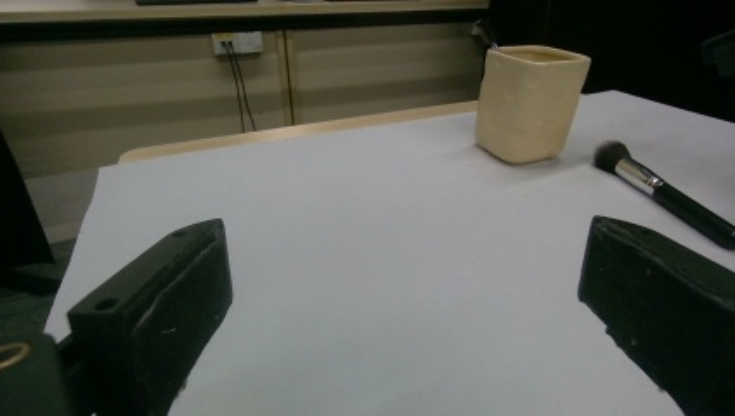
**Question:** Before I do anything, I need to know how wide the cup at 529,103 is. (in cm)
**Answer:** 9.9 cm.

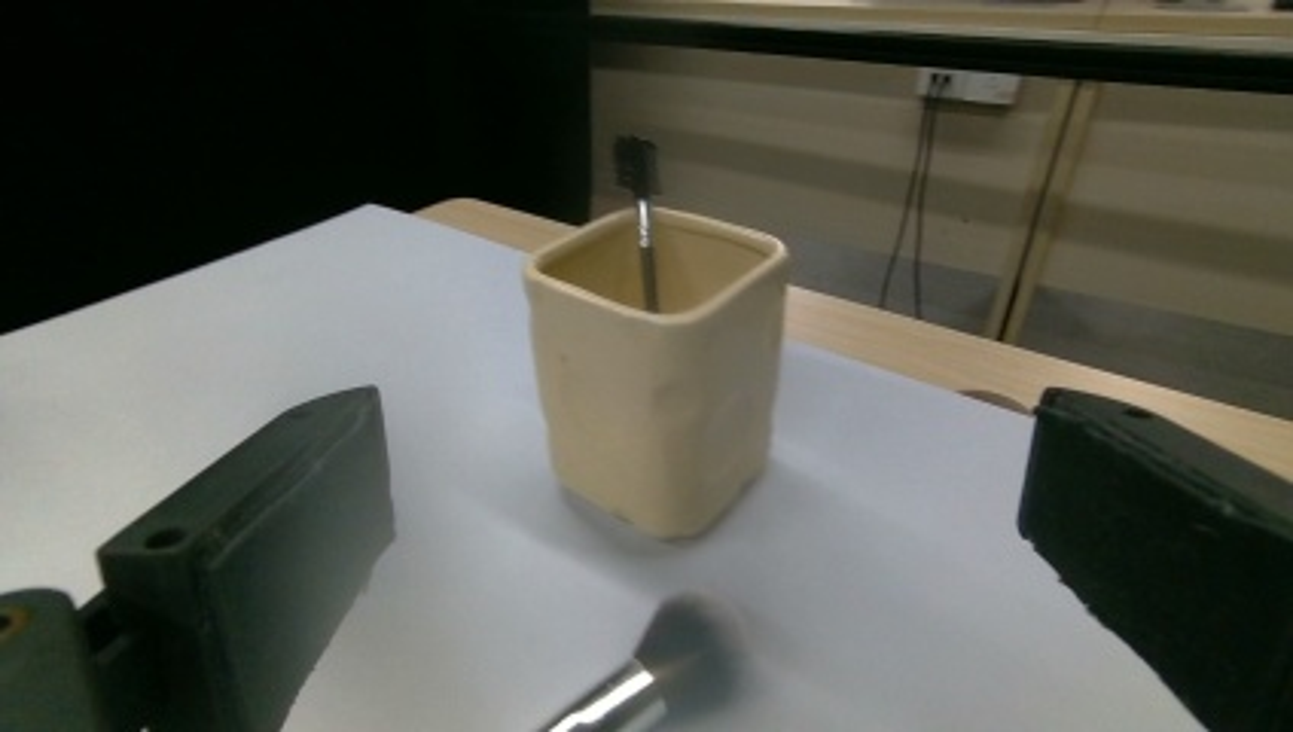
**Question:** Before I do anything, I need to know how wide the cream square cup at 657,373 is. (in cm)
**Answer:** 9.8 cm.

